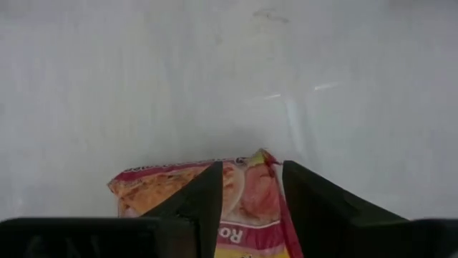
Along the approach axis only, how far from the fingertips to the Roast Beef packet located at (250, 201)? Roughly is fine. 0.03 metres.
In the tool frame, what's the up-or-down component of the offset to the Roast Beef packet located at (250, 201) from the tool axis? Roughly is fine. Down: 0.04 metres.
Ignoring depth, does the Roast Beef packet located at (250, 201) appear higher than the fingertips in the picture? No.
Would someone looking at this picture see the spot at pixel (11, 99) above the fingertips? Yes.
